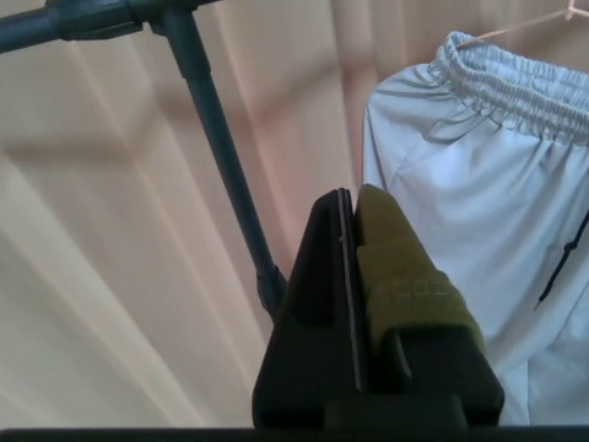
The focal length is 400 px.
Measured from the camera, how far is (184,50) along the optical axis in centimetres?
27.0

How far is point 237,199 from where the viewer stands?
34.1 centimetres

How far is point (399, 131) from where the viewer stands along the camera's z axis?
0.356 meters

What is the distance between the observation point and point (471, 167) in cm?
34.0

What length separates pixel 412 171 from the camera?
35.7 centimetres

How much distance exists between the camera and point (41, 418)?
69.4 cm

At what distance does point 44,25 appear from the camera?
253 mm
